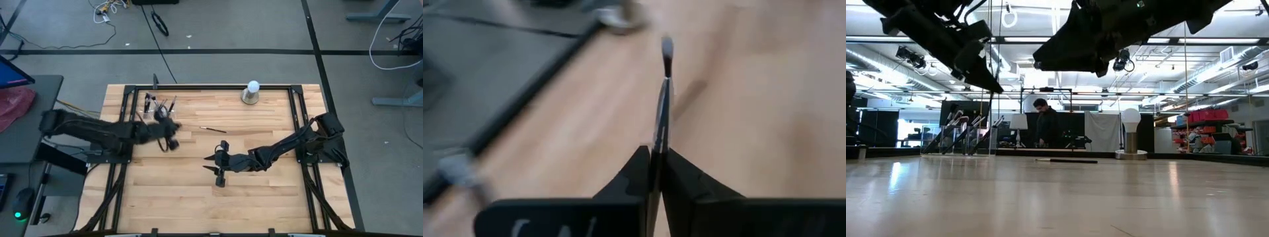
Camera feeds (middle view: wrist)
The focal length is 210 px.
[request] Is the surface at 750,168 nearer the camera than the surface at 548,122, or is it the reverse? Format: JSON
[reply] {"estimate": "surface at 750,168"}
[request] Is the surface at 622,29 at less than 18 cm from the camera? Format: JSON
[reply] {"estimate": false}
[request] When you look at this picture and think about how far things are from the camera, which would you say is nearer, the surface at 644,199 or the surface at 677,111? Format: JSON
[reply] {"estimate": "surface at 644,199"}
[request] Please report the distance between the lens and the surface at 611,56. Report lengths in cm. Format: JSON
[reply] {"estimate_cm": 41.2}
[request] In this picture, how far from the camera is the surface at 536,146, in cm? Format: JSON
[reply] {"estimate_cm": 30.9}
[request] Tell me the distance between the surface at 536,146 and the surface at 750,168. Report lengths in cm. Format: JSON
[reply] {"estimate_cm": 28.2}
[request] I want to know how far the surface at 622,29 is from the surface at 548,122. Report lengths in cm. Format: JSON
[reply] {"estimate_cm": 24.4}
[request] Please compute the straight-line distance between the surface at 677,111 and the surface at 611,56. Report lengths in cm. Format: JSON
[reply] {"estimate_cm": 18.8}
